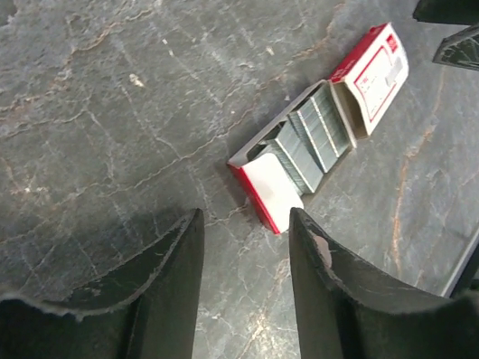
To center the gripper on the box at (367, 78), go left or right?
Right.
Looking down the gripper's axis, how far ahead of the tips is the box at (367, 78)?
Around 3.6 in.
